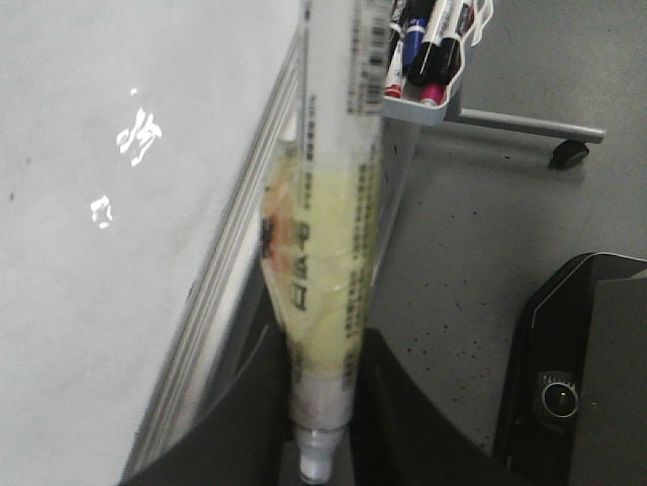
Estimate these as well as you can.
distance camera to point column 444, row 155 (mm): 1139
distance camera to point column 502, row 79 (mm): 1182
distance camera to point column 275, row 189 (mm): 100
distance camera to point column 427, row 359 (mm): 987
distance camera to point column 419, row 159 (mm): 1151
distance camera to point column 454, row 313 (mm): 1008
